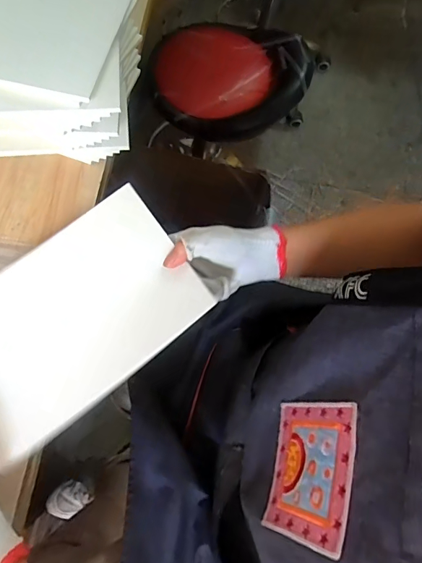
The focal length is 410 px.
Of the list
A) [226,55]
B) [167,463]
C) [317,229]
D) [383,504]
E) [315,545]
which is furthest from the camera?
[226,55]

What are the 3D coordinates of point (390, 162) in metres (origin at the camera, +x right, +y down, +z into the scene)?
(0.754, -0.514, 1.753)

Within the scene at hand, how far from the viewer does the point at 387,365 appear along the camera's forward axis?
0.893ft

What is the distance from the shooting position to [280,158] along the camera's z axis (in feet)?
5.252

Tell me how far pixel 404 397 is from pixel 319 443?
0.069 meters

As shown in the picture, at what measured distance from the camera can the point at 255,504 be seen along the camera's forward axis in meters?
0.339

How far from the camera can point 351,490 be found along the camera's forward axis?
0.264 metres

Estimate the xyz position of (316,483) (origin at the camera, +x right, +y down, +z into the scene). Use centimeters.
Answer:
(6.3, 12.1, 28.7)

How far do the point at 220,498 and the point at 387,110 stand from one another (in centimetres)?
180.5

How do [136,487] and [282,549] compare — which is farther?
[136,487]

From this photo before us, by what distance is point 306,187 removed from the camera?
1581 millimetres

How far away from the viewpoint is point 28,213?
0.510 meters

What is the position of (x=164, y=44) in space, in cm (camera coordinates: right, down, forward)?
(-12.2, -63.2, 99.7)

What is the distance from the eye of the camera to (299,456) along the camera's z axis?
31.3 centimetres

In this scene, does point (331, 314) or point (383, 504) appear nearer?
point (383, 504)

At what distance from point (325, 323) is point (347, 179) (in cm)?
161.9

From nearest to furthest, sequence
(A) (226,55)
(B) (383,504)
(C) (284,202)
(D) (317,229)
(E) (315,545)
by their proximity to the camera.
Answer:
(B) (383,504) < (E) (315,545) < (D) (317,229) < (A) (226,55) < (C) (284,202)

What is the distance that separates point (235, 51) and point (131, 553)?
100.1 centimetres

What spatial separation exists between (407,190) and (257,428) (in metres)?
1.492

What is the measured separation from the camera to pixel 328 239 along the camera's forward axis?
1.519ft

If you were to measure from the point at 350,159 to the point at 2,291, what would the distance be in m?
1.621

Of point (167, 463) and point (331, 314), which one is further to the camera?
point (167, 463)

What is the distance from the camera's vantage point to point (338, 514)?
0.869 ft
